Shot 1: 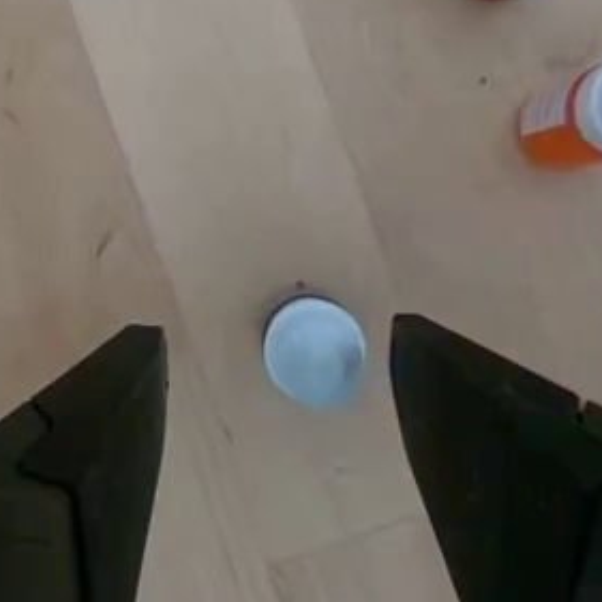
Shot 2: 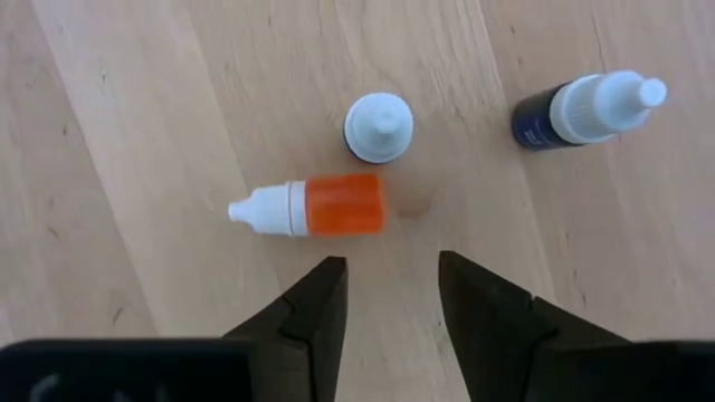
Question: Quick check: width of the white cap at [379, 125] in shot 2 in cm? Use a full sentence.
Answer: Edge to edge, the white cap at [379, 125] in shot 2 spans 1.7 centimetres.

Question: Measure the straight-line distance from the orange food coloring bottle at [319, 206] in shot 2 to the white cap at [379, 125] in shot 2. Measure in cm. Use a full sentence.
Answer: The distance separating the orange food coloring bottle at [319, 206] in shot 2 and the white cap at [379, 125] in shot 2 is roughly 3.6 centimetres.

